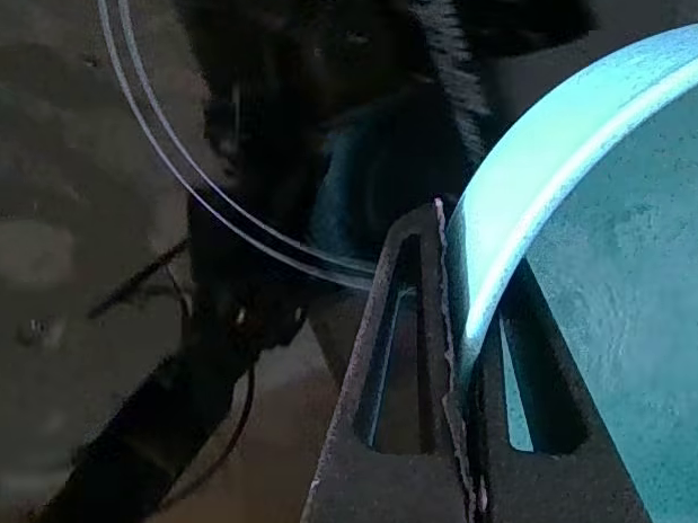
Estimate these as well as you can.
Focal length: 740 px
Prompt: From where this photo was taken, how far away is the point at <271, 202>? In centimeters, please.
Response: Somewhere near 22.4 cm.

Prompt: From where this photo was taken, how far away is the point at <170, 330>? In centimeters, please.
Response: Somewhere near 22.8 cm.

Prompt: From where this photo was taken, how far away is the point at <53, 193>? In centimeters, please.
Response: Somewhere near 21.7 cm.

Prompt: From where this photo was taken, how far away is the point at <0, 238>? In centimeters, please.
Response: Somewhere near 21.7 cm.

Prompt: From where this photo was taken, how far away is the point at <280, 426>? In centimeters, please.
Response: Somewhere near 23.4 cm.

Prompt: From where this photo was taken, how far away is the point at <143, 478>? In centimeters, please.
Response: Somewhere near 23.3 cm.

